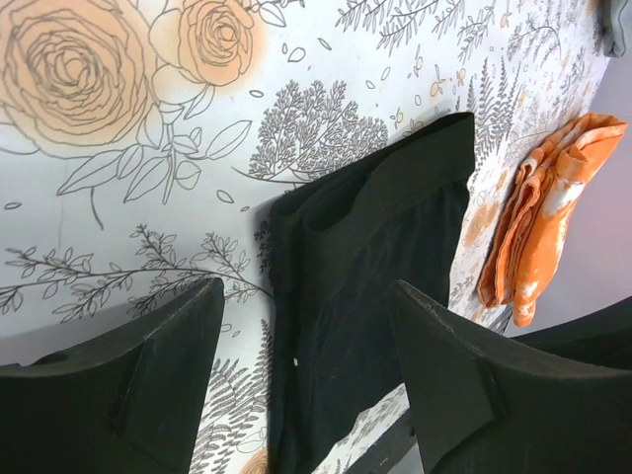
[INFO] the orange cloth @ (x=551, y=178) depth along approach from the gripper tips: 23.4 centimetres
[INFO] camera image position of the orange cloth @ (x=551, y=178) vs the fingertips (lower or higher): Higher
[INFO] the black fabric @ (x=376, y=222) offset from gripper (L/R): Right by 3.6 centimetres
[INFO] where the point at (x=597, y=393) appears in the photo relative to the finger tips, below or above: Below
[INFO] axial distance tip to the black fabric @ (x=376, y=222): 5.3 centimetres
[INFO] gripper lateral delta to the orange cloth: Right by 26.0 centimetres
